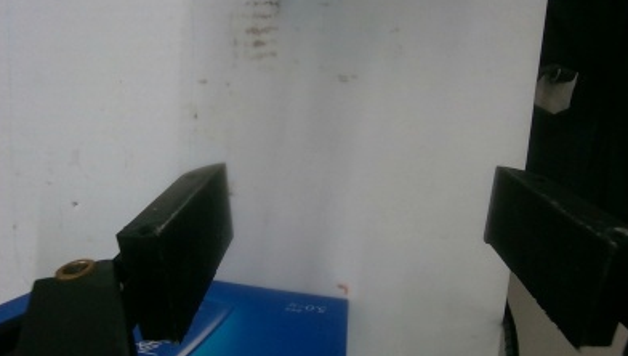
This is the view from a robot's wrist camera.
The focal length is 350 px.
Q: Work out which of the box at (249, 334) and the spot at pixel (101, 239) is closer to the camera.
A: the box at (249, 334)
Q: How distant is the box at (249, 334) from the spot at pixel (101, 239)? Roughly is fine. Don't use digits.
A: seven inches
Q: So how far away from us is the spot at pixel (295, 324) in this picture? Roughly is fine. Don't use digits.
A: eleven inches
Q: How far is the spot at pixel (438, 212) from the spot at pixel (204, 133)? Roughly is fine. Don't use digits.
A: nine inches
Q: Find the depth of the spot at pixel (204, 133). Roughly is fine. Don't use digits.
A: thirteen inches
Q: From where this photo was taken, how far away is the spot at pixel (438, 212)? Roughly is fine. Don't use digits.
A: twelve inches
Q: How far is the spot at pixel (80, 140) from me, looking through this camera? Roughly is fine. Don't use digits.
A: thirteen inches
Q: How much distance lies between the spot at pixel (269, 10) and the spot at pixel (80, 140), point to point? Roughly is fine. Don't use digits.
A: nine inches
